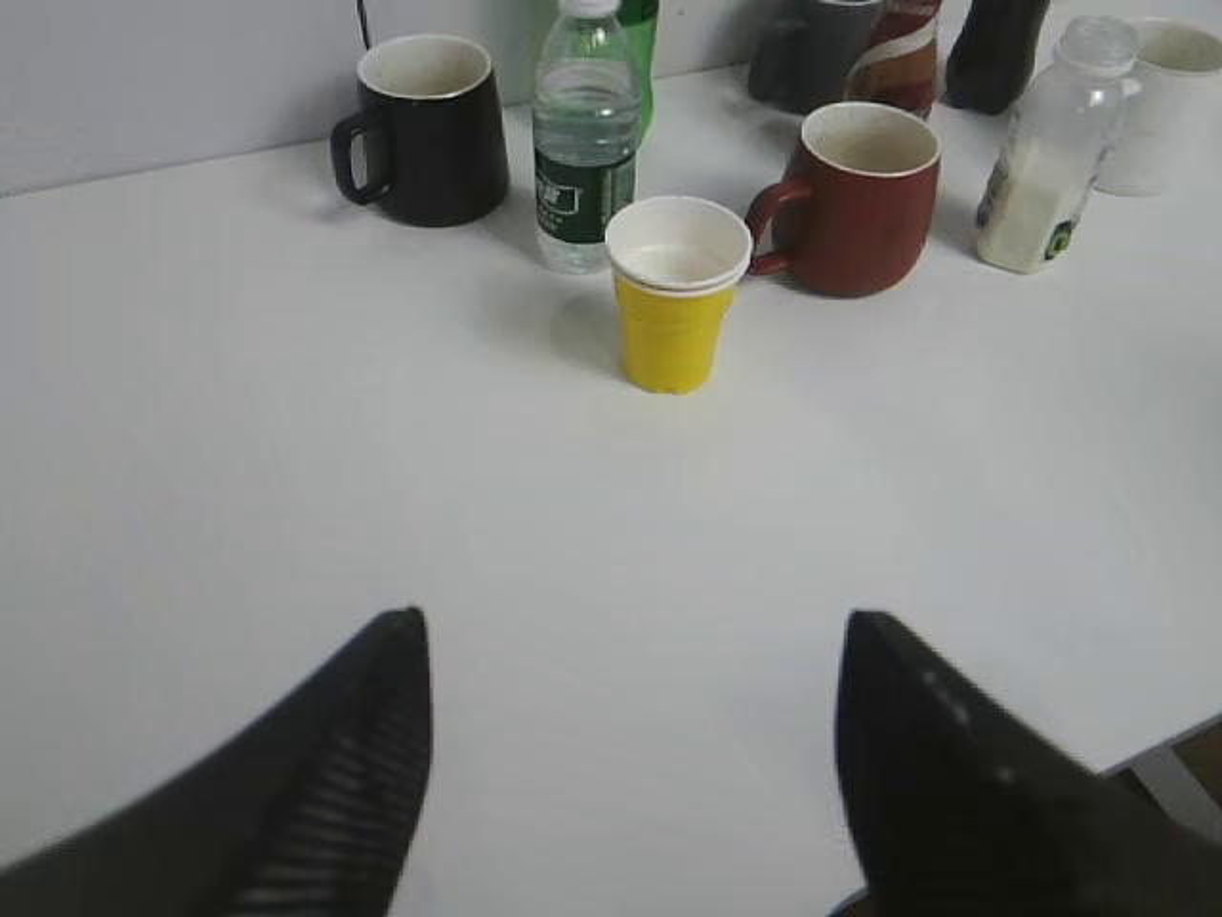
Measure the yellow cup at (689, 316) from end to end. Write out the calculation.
Real size ≈ 9.8 cm
Endpoints: (672, 196), (700, 387)
Apparent size = √((700 − 672)² + (387 − 196)²) = 193 px
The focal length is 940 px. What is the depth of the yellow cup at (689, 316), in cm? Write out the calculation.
Distance from the camera = focal length × real size ÷ apparent size = 940 × 9.8 ÷ 193 = 47.7 cm
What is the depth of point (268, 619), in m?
0.392
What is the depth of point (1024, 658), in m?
0.389
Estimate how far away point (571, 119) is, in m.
0.494
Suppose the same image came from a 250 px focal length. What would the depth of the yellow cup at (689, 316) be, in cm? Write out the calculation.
Distance from the camera = focal length × real size ÷ apparent size = 250 × 9.8 ÷ 193 = 12.7 cm
